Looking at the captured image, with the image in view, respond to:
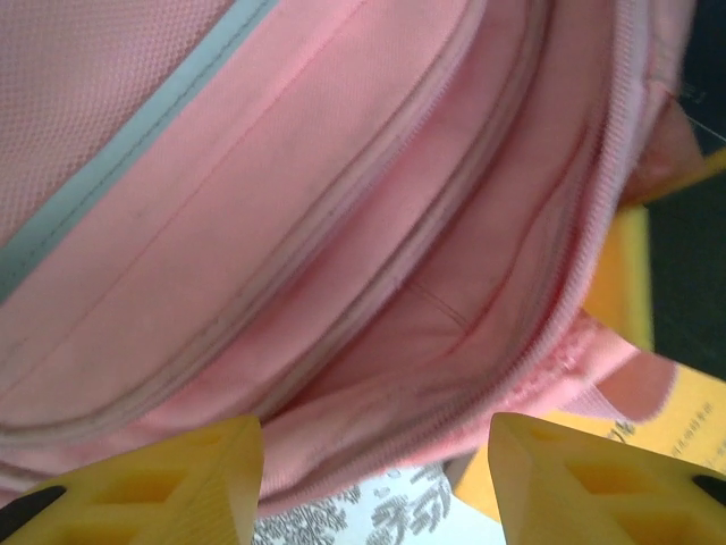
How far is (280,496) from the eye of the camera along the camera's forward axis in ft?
0.385

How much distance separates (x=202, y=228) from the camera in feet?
0.406

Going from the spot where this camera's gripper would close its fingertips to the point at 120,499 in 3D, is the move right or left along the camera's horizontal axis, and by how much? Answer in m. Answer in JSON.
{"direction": "left", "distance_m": 0.040}

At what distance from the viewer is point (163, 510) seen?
0.059 m

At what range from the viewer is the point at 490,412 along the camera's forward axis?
0.377ft

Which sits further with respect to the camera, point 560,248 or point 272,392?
point 272,392

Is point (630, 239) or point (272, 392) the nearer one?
point (630, 239)

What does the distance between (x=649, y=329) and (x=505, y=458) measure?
0.164 feet

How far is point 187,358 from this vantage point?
124 mm

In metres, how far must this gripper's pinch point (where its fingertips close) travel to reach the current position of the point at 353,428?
0.023

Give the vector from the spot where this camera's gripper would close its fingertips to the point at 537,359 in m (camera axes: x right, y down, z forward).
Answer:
(0.039, -0.014, 0.013)

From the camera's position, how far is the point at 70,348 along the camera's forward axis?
122mm

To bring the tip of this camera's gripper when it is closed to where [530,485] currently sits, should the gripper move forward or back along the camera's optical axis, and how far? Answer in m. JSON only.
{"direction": "back", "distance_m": 0.023}

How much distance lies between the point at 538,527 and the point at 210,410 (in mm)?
95

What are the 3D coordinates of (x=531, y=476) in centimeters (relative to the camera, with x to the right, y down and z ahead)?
(2.6, 3.3, 7.0)

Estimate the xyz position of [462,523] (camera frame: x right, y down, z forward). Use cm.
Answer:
(4.4, 11.7, 20.4)

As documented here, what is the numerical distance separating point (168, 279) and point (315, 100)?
6.5cm

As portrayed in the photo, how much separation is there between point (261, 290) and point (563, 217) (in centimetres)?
8.3

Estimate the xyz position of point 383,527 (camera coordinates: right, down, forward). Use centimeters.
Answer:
(0.8, 11.8, 20.4)

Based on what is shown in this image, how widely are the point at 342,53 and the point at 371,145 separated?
27 millimetres

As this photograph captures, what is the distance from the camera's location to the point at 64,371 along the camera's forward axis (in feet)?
0.399

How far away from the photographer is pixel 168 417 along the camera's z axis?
5.09 inches

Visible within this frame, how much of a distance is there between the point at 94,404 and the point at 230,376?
0.037 metres

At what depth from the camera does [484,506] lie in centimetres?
18.5

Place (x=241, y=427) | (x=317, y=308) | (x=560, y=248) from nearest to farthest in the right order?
1. (x=241, y=427)
2. (x=560, y=248)
3. (x=317, y=308)

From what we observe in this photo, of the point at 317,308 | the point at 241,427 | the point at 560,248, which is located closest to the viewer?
the point at 241,427
